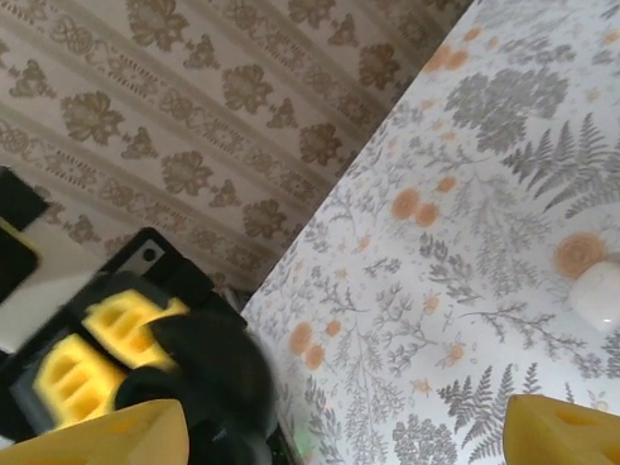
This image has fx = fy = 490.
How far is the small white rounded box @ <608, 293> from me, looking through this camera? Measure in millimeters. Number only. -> 328
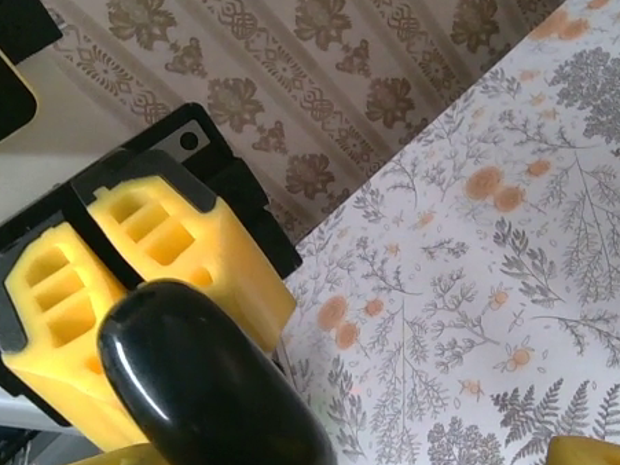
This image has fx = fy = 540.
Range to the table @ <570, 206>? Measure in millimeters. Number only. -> 435
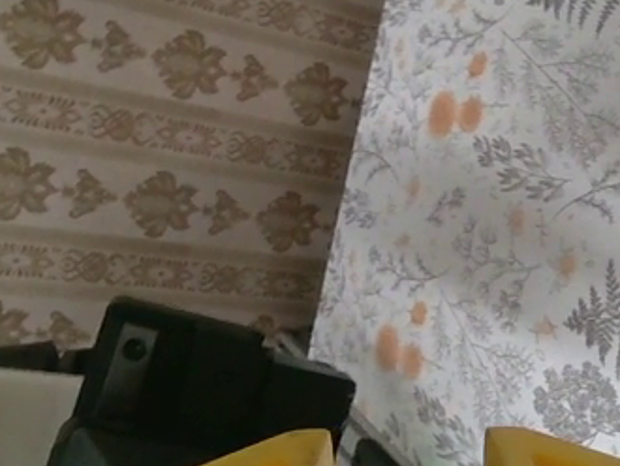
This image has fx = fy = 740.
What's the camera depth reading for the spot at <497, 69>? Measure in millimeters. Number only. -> 532
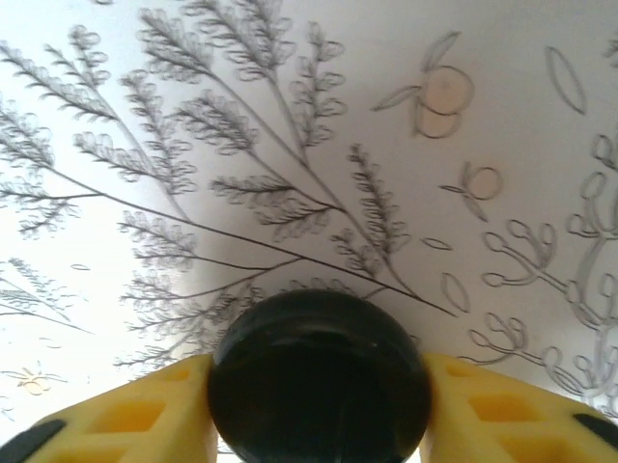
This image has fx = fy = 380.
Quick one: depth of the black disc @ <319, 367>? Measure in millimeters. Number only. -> 73
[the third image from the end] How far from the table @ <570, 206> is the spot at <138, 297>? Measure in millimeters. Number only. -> 428
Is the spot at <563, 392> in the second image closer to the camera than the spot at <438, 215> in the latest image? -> Nope.
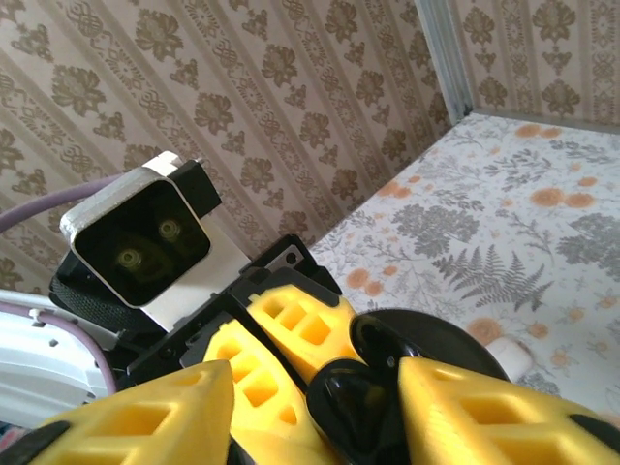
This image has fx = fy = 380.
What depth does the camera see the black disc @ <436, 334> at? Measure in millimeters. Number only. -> 90
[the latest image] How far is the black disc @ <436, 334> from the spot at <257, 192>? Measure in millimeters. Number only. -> 656
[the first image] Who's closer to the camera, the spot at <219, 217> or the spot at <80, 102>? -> spot at <80, 102>
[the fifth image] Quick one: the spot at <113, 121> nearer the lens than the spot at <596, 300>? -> Nope.
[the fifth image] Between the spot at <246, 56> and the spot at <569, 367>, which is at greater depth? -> spot at <246, 56>
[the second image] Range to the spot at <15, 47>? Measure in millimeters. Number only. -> 151
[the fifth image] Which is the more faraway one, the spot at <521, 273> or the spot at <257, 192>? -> spot at <257, 192>
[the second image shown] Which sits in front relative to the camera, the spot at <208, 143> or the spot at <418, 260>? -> spot at <208, 143>
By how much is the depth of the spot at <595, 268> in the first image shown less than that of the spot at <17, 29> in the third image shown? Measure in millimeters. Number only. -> 326
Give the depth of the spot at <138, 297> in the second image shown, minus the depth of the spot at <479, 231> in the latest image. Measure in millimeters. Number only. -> -479
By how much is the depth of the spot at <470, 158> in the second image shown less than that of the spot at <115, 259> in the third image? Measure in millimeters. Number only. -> 200
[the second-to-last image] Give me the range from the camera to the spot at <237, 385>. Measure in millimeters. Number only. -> 76
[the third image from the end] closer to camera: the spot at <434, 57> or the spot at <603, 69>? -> spot at <603, 69>
